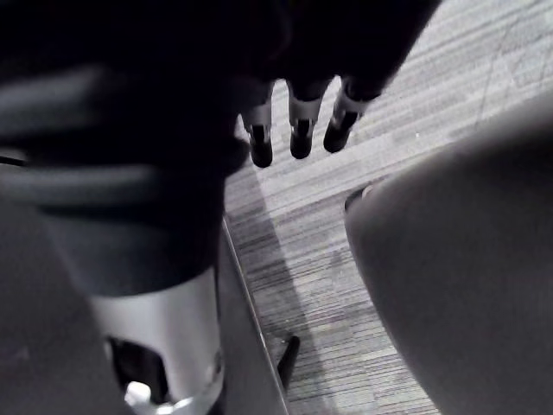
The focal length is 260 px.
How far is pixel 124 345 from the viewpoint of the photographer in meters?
0.063

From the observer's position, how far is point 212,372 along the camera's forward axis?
0.078 meters

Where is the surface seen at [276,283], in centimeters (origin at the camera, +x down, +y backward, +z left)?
(16.4, -65.4, -2.2)

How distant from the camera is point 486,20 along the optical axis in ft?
1.668

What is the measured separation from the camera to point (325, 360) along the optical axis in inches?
24.56

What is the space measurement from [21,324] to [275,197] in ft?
1.786

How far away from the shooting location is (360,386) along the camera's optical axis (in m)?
0.601

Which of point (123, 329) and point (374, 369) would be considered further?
point (374, 369)

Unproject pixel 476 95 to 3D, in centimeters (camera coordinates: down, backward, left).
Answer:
(-24.2, -51.6, -41.4)

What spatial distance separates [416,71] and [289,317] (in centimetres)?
61.7

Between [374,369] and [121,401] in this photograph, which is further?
[374,369]

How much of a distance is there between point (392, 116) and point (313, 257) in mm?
356

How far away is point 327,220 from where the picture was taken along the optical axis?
612 mm

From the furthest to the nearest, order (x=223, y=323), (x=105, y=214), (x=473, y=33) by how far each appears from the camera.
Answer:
(x=473, y=33), (x=223, y=323), (x=105, y=214)

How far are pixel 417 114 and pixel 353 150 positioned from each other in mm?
143

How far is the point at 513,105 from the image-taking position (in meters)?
0.499

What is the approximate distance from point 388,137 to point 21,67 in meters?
0.624

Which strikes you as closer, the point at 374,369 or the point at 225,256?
the point at 225,256

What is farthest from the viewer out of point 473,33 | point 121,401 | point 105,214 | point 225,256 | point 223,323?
point 473,33

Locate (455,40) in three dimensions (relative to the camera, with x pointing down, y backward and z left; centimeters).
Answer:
(-35.9, -52.5, -38.1)

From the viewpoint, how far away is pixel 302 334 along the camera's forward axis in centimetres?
63.9

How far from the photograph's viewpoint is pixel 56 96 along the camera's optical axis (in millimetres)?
38

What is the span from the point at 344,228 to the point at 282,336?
0.308 metres
